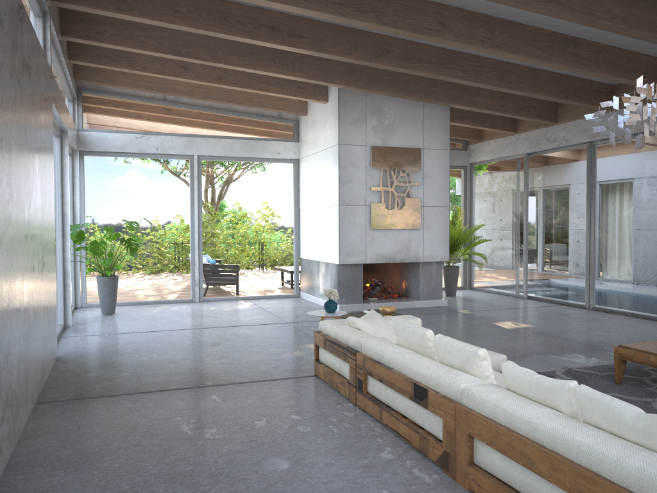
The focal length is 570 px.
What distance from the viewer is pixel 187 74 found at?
28.4 ft

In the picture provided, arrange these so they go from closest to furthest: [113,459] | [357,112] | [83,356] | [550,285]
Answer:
[113,459]
[83,356]
[357,112]
[550,285]

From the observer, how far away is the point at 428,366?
3433 mm

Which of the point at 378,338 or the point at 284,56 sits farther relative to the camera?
the point at 284,56

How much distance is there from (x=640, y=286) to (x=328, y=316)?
18.3 ft

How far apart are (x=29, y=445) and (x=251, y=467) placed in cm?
147

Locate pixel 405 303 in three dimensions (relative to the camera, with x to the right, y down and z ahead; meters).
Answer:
(1.30, 0.96, 9.55)

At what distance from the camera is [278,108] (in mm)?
10303

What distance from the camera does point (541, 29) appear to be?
22.1ft

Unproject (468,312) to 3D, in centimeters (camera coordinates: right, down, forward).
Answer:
(221, 105, 901)

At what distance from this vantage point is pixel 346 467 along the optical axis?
323 centimetres

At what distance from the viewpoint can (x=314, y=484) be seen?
119 inches

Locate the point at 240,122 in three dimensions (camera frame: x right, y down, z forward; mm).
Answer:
(-1650, -2322, 10641)

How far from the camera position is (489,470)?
2.82 m

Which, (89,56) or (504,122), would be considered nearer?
(89,56)

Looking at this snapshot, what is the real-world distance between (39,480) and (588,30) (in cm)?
700

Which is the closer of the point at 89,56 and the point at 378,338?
the point at 378,338

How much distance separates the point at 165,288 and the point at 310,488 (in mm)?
7852

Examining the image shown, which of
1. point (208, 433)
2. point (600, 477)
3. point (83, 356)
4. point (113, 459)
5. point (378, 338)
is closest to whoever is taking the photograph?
point (600, 477)

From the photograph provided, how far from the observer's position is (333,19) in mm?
5940

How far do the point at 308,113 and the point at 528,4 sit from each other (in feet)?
18.5

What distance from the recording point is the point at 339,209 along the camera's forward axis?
909 centimetres

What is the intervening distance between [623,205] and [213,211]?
688 cm
